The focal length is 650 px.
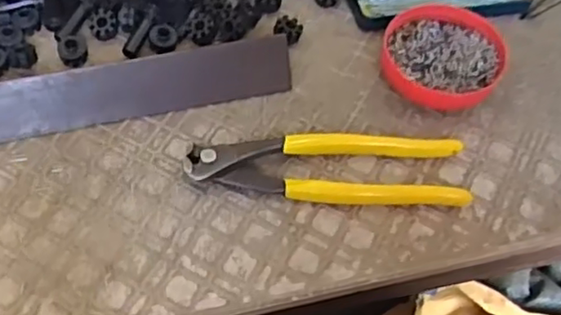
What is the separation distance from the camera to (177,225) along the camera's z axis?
370 millimetres

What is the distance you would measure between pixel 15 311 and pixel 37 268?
0.089 feet

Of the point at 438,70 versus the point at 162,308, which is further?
the point at 438,70

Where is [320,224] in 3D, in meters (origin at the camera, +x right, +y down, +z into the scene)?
(0.022, 0.040, 0.383)

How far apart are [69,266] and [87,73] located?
12.3 centimetres

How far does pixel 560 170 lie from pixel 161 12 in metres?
0.280

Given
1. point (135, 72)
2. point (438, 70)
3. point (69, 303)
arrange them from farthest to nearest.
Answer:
1. point (438, 70)
2. point (135, 72)
3. point (69, 303)

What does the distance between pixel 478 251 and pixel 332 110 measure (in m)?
0.127

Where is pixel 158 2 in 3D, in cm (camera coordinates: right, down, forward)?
(-8.6, -10.6, 45.8)

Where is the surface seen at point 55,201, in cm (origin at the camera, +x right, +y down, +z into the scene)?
(-13.3, 2.6, 36.9)

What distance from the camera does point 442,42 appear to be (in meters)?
0.471

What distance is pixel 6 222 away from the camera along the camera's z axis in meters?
0.358

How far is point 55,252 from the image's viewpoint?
350 mm

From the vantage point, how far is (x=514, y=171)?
16.73 inches

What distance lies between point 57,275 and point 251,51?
0.616 feet

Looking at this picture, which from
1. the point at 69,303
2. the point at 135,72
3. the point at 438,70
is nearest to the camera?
the point at 69,303

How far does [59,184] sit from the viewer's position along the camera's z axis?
378 millimetres

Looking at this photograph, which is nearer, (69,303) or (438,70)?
(69,303)

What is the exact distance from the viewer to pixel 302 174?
0.402m

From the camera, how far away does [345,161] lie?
0.414m

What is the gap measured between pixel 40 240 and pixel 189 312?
96mm

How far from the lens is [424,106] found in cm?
44.3

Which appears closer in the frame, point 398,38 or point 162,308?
point 162,308
